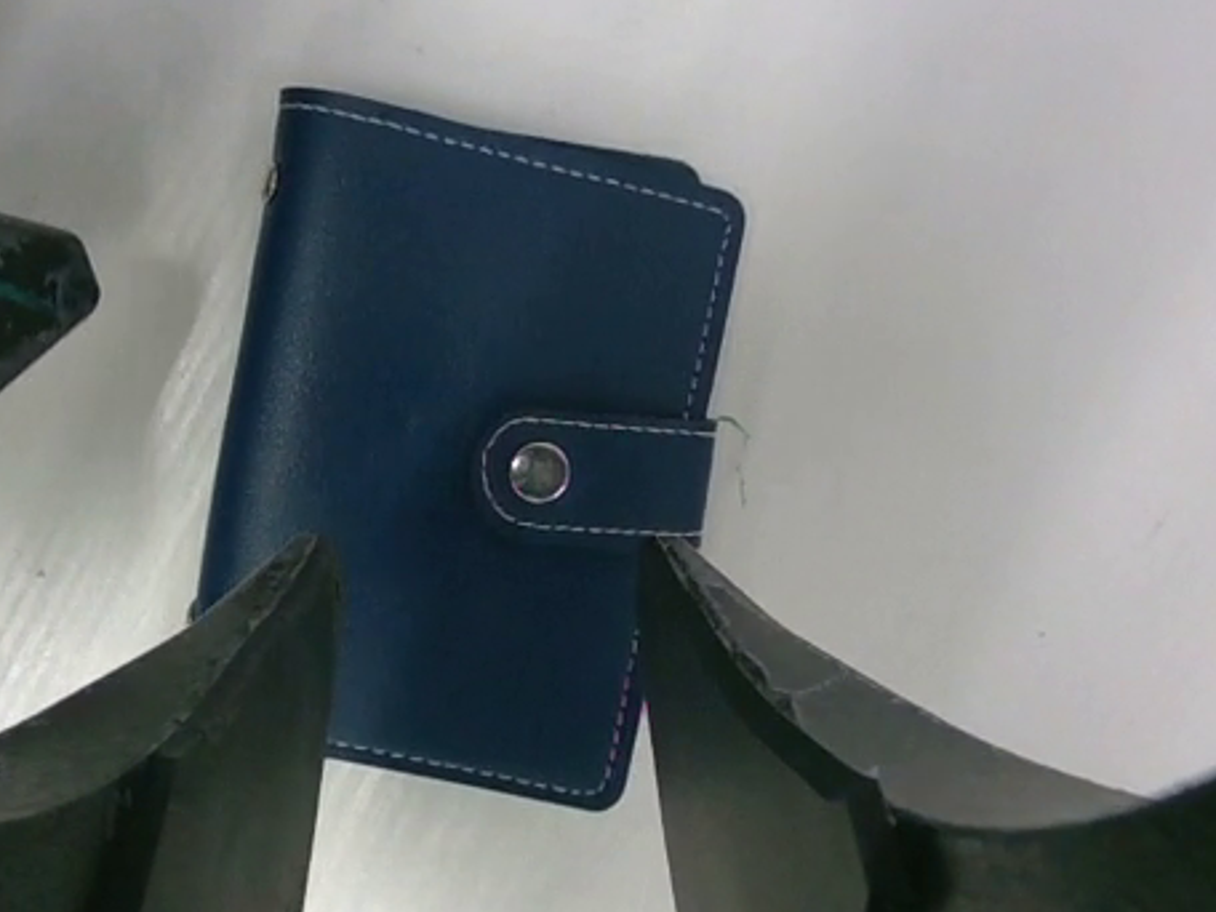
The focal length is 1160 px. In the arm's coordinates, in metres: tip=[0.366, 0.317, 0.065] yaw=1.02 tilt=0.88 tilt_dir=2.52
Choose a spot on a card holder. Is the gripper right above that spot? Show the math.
Card holder: at (465, 372)
Spot straight below the gripper: (466, 531)
Error right in the picture ≈ 0.000 m
Error up in the picture ≈ 0.025 m
Picture right, in the arm's axes = (cos(yaw), sin(yaw)) = (cos(1.02), sin(1.02)) = (0.523, 0.852)
Picture up, in the arm's axes = (-sin(yaw), cos(yaw)) = (-0.852, 0.523)
Move = error right × picture right + error up × picture up = 0.000 × (0.523, 0.852) + 0.025 × (-0.852, 0.523) = (-0.021, 0.013) m
Target = tip + move = (0.366, 0.317) + (-0.021, 0.013) = (0.345, 0.330) m
Distance to move = √((-0.021)² + 0.013²) = 0.025 m
Lined up (within 0.02 m)? 0.025 ≥ 0.02, so no
